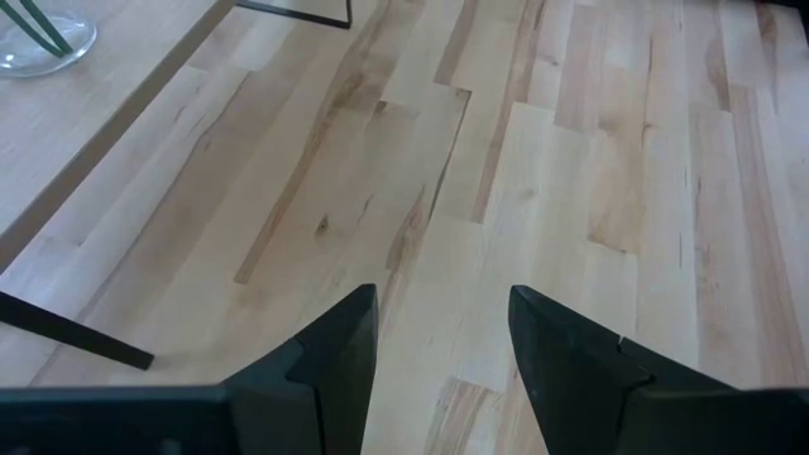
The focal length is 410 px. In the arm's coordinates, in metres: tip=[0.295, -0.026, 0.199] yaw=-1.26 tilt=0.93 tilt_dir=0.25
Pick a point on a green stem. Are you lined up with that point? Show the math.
Green stem: at (41, 42)
Spot straight below the gripper: (399, 419)
Gap right in the image ≈ -0.203 m
Gap up in the image ≈ 0.158 m
Image right, in the arm's axes = (cos(yaw), sin(yaw)) = (cos(-1.26), sin(-1.26)) = (0.306, -0.952)
Image up, in the arm's axes = (-sin(yaw), cos(yaw)) = (0.952, 0.306)
Move = gap right * image right + gap up * image up = -0.203 * (0.306, -0.952) + 0.158 * (0.952, 0.306) = (0.088, 0.242) m
Target = tip + move = (0.295, -0.026) + (0.088, 0.242) = (0.383, 0.216) m
Length of the move = sqrt(0.088^2 + 0.242^2) = 0.258 m
Lined up (within 0.02 m)? 0.258 >= 0.02, so no
